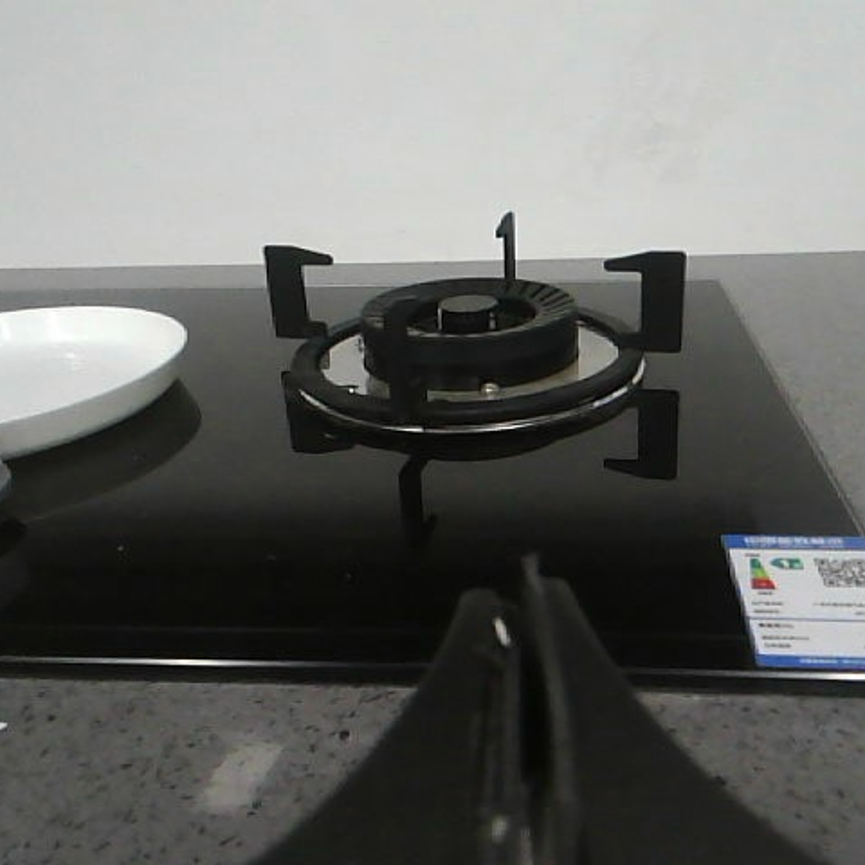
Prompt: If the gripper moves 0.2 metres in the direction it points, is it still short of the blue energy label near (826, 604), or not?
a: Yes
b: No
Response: b

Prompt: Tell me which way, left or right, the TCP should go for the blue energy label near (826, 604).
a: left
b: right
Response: b

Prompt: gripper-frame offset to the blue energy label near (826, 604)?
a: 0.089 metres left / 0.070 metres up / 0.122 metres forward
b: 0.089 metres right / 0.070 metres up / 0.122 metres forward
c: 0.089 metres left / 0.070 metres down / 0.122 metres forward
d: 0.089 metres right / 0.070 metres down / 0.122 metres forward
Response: d

